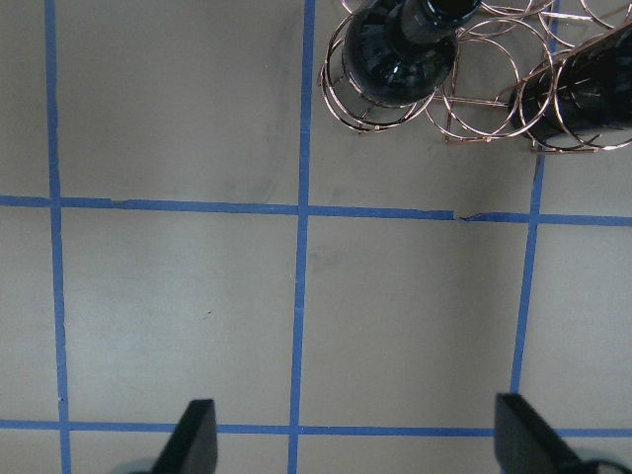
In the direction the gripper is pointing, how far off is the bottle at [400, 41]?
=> 0.112m
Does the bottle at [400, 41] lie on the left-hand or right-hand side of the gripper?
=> right
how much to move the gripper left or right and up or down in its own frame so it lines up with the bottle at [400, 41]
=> 0.034m right and 0.159m up
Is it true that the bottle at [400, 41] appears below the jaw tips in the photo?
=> no
